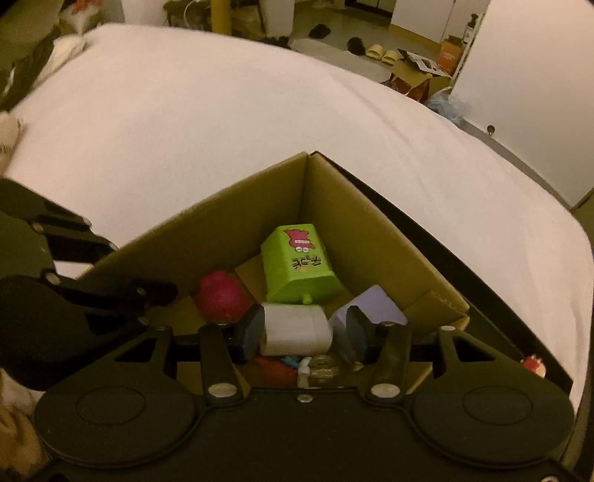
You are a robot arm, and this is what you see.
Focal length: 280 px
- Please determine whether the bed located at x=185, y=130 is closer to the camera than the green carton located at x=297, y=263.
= no
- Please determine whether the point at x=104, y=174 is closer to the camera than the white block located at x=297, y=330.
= no
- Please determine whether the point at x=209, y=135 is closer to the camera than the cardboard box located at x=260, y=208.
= no
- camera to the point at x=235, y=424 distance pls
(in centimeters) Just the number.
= 4.6
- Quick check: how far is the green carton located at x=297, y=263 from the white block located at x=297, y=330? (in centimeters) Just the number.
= 4.8
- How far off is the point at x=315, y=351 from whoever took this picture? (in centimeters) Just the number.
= 18.7
